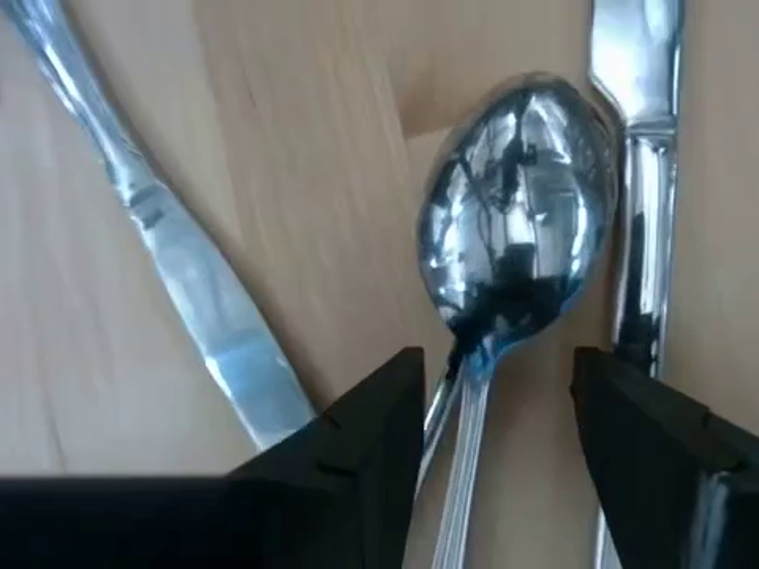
Q: Which way would you flick the handle at 108,136, left or right from the camera's view, to widen its gap to the knife at 249,369?
A: Left
Q: A horizontal scan of the image sees the utensil at 516,215 before the knife at 249,369. At which edge, right or left, does the scan finish?
A: Left
Q: Would moving the utensil at 516,215 a bit to the left, as the camera sees it, bring it sideways closer to the handle at 108,136?
A: Yes
Q: If this were one lens of a stereo pair, which would show the larger disparity between left and right images: the handle at 108,136 or the utensil at 516,215?
A: The utensil
